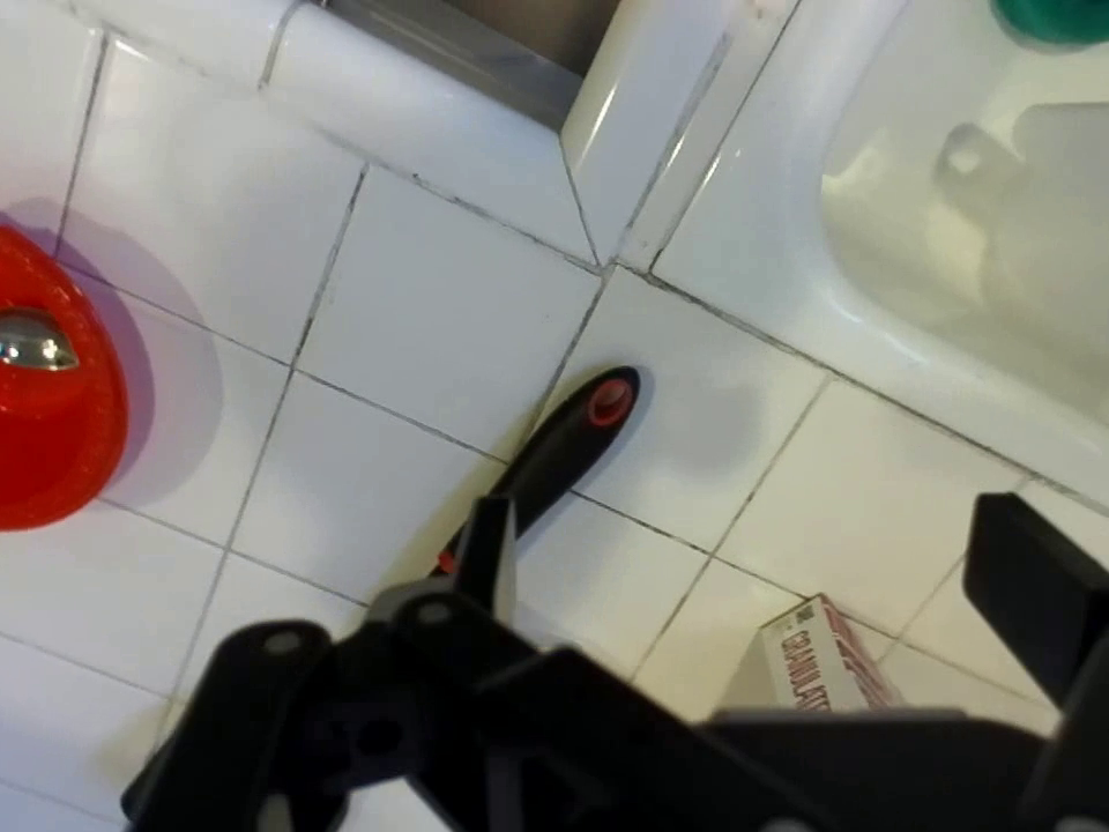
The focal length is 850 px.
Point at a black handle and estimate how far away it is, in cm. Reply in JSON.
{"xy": [568, 443], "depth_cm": 38.2}
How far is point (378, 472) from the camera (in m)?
0.42
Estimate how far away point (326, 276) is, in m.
0.38
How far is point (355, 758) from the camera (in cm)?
11.3
